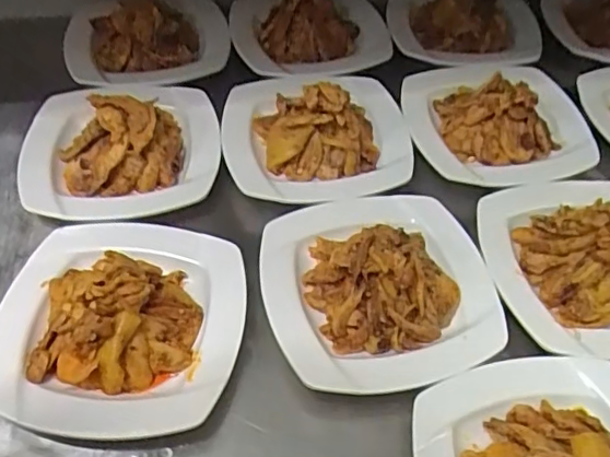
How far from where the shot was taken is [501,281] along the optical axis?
1.820ft

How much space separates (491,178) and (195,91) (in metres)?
0.318

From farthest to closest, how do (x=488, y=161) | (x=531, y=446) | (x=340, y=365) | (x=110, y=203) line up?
(x=488, y=161), (x=110, y=203), (x=340, y=365), (x=531, y=446)

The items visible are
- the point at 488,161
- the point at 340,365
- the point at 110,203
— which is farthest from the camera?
the point at 488,161

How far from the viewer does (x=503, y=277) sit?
21.93 inches

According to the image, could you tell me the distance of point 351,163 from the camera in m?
0.616

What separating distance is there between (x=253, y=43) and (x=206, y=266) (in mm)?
287

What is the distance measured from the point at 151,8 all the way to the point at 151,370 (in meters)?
0.415

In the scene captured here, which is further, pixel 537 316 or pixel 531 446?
pixel 537 316

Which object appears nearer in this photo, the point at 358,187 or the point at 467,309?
the point at 467,309

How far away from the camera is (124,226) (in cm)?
55.6

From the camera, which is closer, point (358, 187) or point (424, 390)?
point (424, 390)

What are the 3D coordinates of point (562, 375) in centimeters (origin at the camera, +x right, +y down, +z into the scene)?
(20.8, 11.9, 49.7)

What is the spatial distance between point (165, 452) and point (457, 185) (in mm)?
361

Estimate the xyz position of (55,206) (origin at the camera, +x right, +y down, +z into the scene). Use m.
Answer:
(-0.232, -0.021, 0.571)

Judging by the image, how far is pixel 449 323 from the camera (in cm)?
52.9

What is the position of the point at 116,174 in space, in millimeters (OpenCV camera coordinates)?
(-181, -52, 591)

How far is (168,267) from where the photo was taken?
1.791ft

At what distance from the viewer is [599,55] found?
2.473 ft

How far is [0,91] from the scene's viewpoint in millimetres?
708

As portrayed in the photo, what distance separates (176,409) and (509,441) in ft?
0.822

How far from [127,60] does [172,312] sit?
330 mm

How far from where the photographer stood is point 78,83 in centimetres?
68.1
